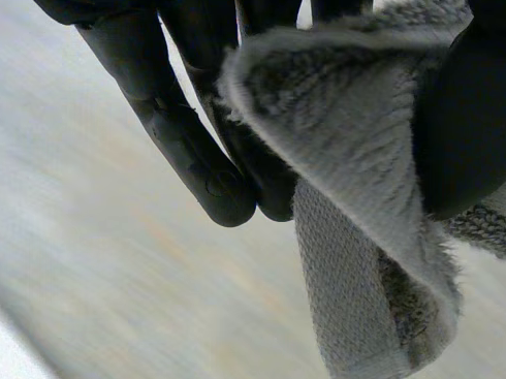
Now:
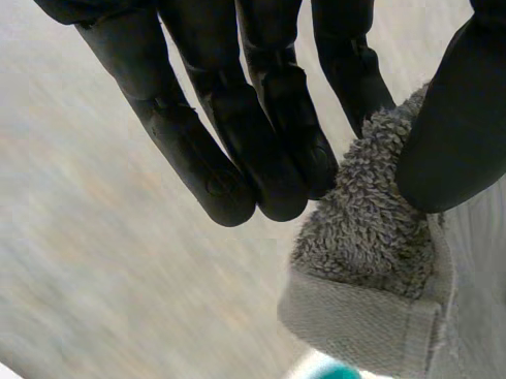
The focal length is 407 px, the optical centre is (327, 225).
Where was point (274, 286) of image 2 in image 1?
out of view
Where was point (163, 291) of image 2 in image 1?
out of view
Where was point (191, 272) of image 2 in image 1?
out of view
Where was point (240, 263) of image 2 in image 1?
out of view
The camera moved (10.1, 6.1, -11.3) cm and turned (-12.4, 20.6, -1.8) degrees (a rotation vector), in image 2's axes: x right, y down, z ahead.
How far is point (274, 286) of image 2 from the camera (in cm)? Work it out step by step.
In image 1: out of view, so can't triangulate
Depth ≈ 70.4 cm
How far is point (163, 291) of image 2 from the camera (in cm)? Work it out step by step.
In image 1: out of view, so can't triangulate
Depth ≈ 63.4 cm
